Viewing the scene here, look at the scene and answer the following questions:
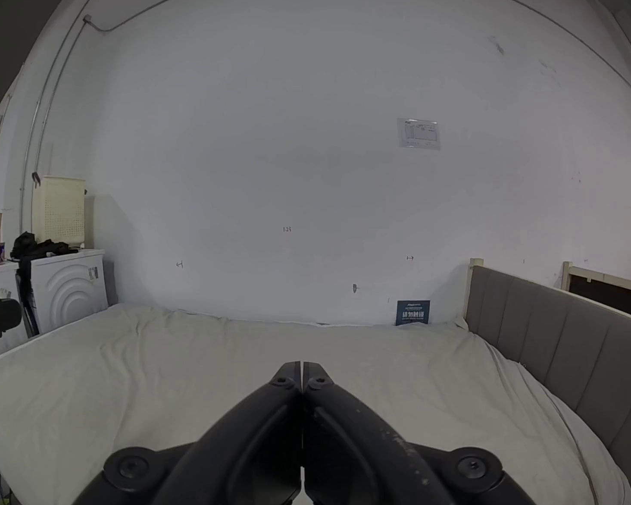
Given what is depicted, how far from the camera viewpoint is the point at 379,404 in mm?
550

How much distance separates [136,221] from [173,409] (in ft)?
4.202

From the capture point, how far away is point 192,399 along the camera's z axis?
52.1 cm

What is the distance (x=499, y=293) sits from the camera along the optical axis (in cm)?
77.7

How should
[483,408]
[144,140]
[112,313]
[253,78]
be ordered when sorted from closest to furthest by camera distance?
[483,408]
[112,313]
[253,78]
[144,140]

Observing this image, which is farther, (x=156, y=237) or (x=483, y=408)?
(x=156, y=237)

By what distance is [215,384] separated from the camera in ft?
1.994

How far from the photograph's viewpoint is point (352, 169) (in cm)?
114.8

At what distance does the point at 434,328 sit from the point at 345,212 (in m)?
0.703

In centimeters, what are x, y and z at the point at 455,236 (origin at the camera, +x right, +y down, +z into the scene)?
(71.6, -8.6, 112.4)

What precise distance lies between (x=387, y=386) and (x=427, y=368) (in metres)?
0.175

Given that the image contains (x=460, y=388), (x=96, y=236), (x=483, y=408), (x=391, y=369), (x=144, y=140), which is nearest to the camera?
(x=483, y=408)

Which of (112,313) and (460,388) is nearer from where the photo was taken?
(460,388)

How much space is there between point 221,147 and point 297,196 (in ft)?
1.692

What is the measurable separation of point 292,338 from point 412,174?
95.6 cm

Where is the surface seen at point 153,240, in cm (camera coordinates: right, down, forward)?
(-98.5, -7.9, 128.0)

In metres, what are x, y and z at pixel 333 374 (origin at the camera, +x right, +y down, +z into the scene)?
(0.059, 0.381, 0.707)

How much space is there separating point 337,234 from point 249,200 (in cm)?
47.9

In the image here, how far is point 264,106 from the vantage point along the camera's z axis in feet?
3.786

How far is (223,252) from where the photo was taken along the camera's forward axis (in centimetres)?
123.7

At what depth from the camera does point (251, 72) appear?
1.137 metres

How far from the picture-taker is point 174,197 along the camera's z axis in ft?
4.080
